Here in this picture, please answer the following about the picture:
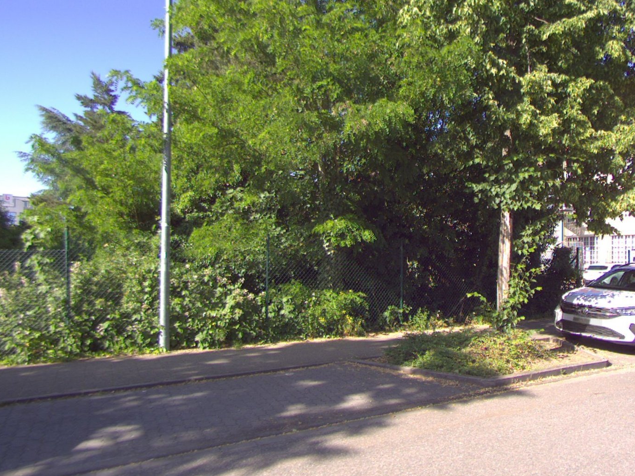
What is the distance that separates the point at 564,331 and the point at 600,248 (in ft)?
175

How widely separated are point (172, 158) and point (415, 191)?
5341 mm

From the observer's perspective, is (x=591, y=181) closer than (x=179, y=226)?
Yes

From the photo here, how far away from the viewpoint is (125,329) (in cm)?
735

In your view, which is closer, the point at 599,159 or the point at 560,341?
the point at 599,159

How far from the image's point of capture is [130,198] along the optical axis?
34.0 ft

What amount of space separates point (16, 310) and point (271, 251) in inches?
155

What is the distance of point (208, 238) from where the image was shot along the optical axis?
888cm

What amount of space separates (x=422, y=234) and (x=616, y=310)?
15.4ft

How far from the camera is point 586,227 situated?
715 cm

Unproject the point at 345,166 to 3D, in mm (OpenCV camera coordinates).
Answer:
(563, -1366, 9150)

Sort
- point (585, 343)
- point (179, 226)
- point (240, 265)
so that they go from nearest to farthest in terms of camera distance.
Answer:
point (585, 343), point (240, 265), point (179, 226)

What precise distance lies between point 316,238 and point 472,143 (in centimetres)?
365

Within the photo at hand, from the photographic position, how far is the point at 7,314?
23.2ft

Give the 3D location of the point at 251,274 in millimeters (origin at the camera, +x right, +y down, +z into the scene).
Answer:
(-1533, 832, 10884)

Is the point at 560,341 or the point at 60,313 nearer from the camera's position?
the point at 60,313

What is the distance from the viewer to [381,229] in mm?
10078

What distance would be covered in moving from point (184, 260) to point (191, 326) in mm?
2822

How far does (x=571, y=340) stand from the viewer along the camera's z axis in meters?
8.13

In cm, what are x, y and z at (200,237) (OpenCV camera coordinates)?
(-218, -1, 883)

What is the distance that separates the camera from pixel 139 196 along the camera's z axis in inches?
438

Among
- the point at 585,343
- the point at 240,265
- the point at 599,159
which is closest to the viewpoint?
the point at 599,159

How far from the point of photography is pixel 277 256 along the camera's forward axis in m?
8.67
